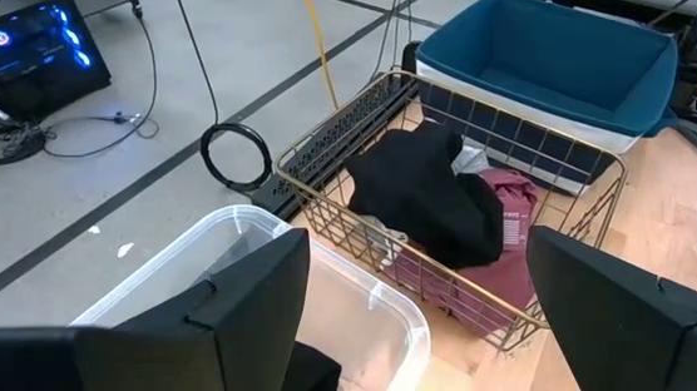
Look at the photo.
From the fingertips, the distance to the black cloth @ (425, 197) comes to 24.0 centimetres.
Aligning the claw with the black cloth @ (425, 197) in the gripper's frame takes 3.0 centimetres right and 8.6 centimetres down.
